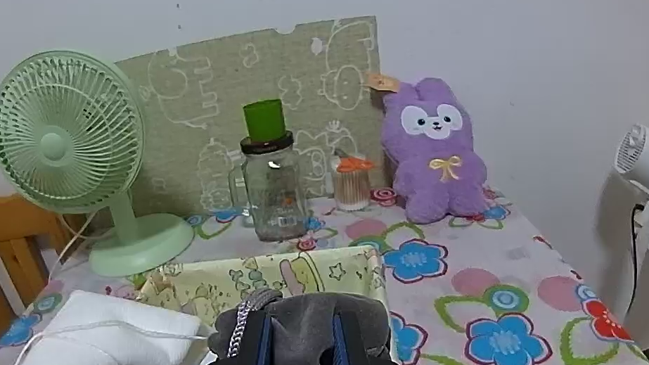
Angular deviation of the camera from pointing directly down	69°
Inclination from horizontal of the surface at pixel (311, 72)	90°
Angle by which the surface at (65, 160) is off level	78°
